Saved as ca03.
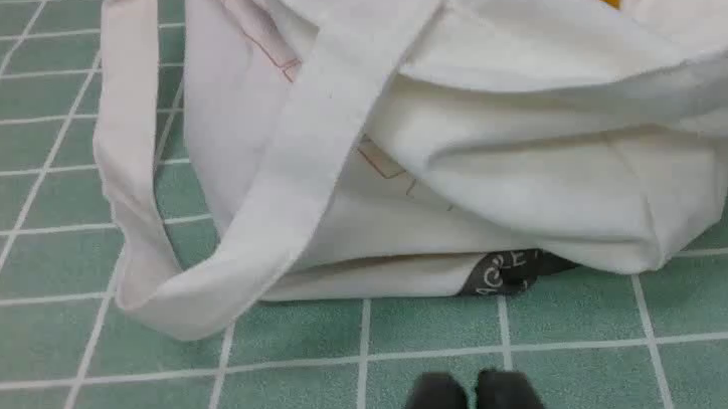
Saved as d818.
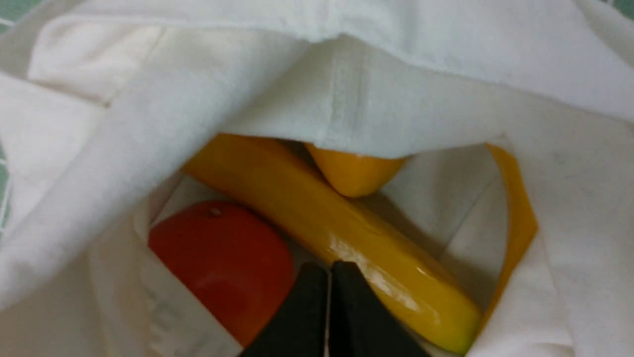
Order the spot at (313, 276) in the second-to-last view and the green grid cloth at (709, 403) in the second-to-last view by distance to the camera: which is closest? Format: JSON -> {"estimate": "green grid cloth at (709, 403) in the second-to-last view"}
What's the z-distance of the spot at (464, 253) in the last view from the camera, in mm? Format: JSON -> {"estimate_mm": 215}
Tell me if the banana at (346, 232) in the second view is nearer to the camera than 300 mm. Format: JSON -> {"estimate": true}
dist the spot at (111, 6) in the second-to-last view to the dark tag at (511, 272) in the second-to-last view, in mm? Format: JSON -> {"estimate_mm": 226}
